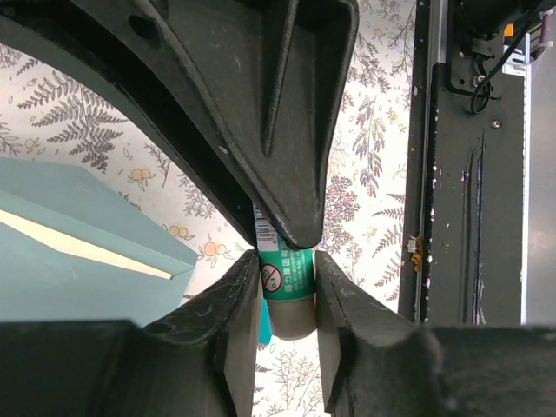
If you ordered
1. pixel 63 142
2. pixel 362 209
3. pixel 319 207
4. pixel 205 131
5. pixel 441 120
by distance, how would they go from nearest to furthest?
pixel 205 131 → pixel 319 207 → pixel 63 142 → pixel 362 209 → pixel 441 120

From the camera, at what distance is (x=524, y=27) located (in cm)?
37.9

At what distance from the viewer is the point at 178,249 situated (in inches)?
13.49

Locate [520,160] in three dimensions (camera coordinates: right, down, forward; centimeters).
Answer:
(28.7, -5.7, 42.6)

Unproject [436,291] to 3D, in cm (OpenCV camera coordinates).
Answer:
(17.0, 8.9, 39.1)

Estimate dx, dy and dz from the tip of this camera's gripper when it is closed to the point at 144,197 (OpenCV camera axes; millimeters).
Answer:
(-125, -30, 194)

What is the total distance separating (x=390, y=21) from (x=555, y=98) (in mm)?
235

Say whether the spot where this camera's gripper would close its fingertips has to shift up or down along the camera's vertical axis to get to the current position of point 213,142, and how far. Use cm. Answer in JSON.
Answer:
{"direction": "up", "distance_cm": 3.9}

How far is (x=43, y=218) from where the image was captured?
12.78 inches

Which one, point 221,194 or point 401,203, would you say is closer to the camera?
point 221,194

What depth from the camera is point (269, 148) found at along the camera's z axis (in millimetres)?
113

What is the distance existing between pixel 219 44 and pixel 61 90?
0.30 m

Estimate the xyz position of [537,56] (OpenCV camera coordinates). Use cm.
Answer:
(32.2, -19.0, 44.8)

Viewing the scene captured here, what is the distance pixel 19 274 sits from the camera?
317mm

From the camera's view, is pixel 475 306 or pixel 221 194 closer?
pixel 221 194

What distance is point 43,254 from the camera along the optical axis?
0.32 meters

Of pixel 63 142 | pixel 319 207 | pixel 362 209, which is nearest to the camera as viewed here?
pixel 319 207

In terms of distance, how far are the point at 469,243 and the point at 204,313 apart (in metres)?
0.40

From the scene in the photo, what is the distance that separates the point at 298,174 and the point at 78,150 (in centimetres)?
28.5

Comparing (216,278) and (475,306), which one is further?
(475,306)

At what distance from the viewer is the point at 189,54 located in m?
0.10

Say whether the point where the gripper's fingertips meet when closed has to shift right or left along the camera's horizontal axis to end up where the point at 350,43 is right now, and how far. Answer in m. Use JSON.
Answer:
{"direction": "right", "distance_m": 0.019}

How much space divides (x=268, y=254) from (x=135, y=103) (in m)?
0.07

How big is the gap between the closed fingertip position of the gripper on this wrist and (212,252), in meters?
0.21

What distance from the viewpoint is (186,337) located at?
0.07 m

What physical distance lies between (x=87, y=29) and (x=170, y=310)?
0.27 m

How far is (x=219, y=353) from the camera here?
64 mm
